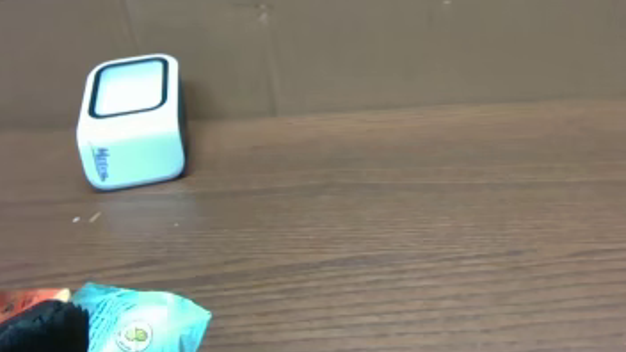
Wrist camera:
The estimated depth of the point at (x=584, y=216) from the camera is 41.6 centimeters.
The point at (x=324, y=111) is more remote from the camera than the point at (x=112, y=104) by 10.0 centimeters.
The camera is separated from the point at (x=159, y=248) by 46.0 centimeters.
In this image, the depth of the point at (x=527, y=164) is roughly 48.9 centimeters.
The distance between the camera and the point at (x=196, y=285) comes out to 41.4 centimeters.
